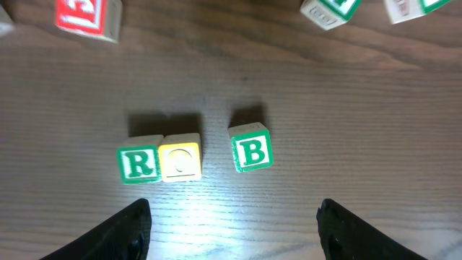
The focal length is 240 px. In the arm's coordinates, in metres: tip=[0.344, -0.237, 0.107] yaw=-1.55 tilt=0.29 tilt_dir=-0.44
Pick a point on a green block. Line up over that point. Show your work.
Green block: at (249, 136)
Where the gripper would land: (214, 142)
Gap right in the picture ≈ 0.025 m
Gap up in the picture ≈ 0.012 m
Picture right, in the arm's axes = (cos(yaw), sin(yaw)) = (cos(-1.55), sin(-1.55)) = (0.021, -1.000)
Picture up, in the arm's axes = (-sin(yaw), cos(yaw)) = (1.000, 0.021)
Move = gap right × picture right + gap up × picture up = 0.025 × (0.021, -1.000) + 0.012 × (1.000, 0.021) = (0.013, -0.025) m
Goal = tip + move = (0.344, -0.237) + (0.013, -0.025) = (0.357, -0.262) m
Distance to move = √(0.013² + (-0.025)²) = 0.028 m
Lined up already (within 0.02 m)? 0.028 ≥ 0.02, so no
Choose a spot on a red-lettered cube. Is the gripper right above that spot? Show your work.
Red-lettered cube: at (89, 18)
Where the gripper would land: (214, 142)
Gap right in the picture ≈ -0.082 m
Gap up in the picture ≈ 0.092 m
Picture right, in the arm's axes = (cos(yaw), sin(yaw)) = (cos(-1.55), sin(-1.55)) = (0.021, -1.000)
Picture up, in the arm's axes = (-sin(yaw), cos(yaw)) = (1.000, 0.021)
Move = gap right × picture right + gap up × picture up = -0.082 × (0.021, -1.000) + 0.092 × (1.000, 0.021) = (0.090, 0.084) m
Goal = tip + move = (0.344, -0.237) + (0.090, 0.084) = (0.434, -0.153) m
Distance to move = √(0.090² + 0.084²) = 0.123 m
Lined up (within 0.02 m)? 0.123 ≥ 0.02, so no
